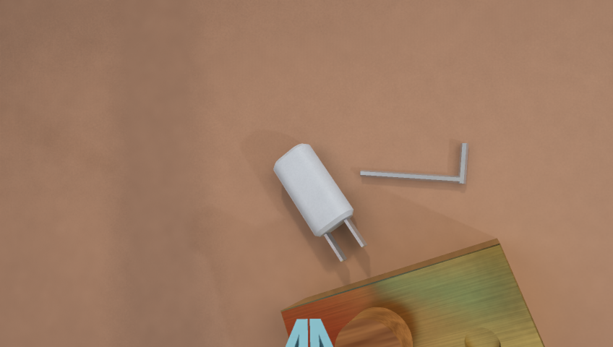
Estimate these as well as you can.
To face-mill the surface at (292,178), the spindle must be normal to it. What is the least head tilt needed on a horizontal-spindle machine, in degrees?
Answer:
88°
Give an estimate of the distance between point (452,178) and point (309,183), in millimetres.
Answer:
67 millimeters
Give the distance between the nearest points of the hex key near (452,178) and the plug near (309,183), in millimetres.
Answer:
12 millimeters
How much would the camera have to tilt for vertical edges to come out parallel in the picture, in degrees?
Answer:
66°
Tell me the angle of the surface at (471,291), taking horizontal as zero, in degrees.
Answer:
0°
